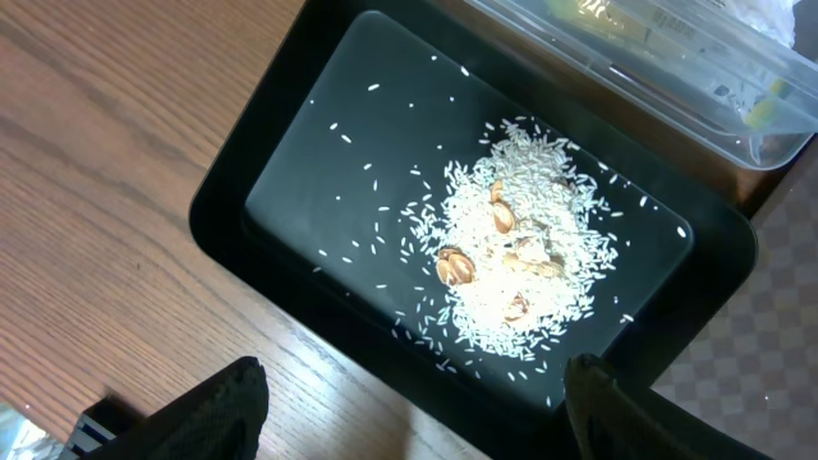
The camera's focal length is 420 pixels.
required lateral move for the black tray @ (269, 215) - Left.
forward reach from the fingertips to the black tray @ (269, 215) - 0.19 metres.
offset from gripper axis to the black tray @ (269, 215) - Left by 0.10 metres, down by 0.04 metres.
